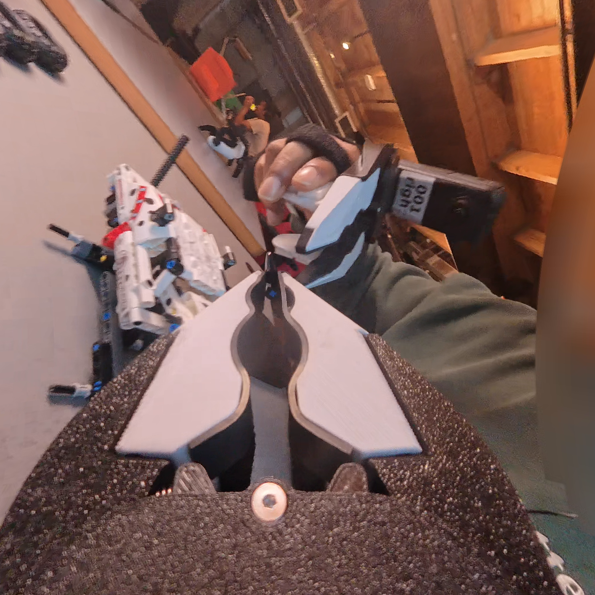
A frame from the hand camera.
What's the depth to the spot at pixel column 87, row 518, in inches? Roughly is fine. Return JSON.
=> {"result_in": 2}
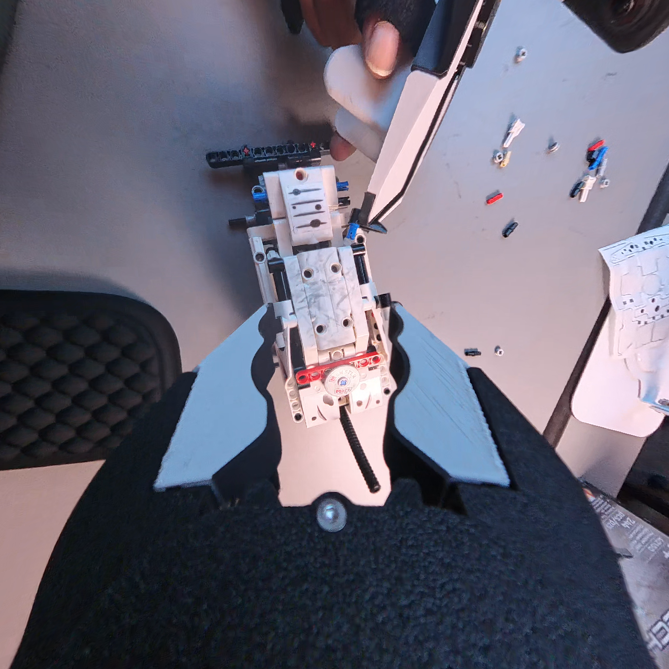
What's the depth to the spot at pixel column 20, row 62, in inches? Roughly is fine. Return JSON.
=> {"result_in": 7}
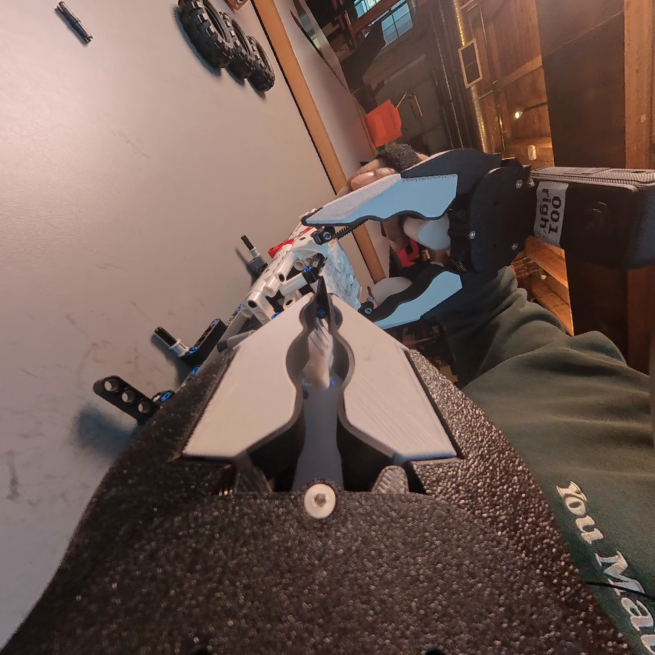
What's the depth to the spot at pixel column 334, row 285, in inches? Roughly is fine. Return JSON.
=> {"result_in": 7}
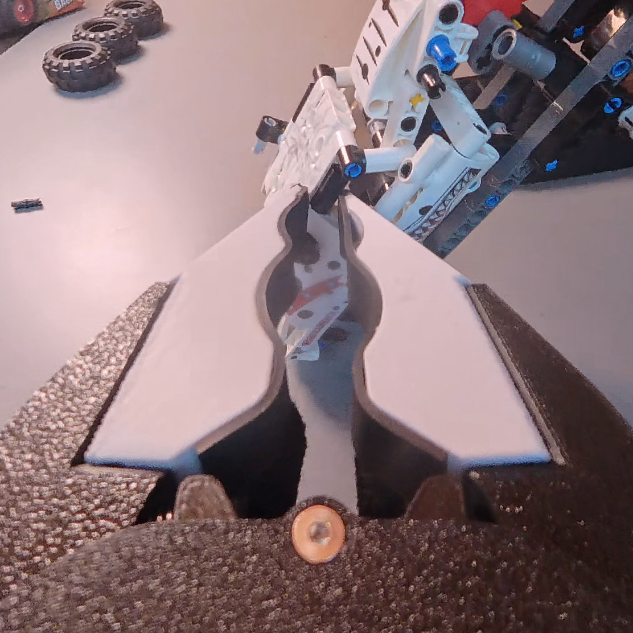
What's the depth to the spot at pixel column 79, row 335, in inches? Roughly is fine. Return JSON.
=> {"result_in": 9}
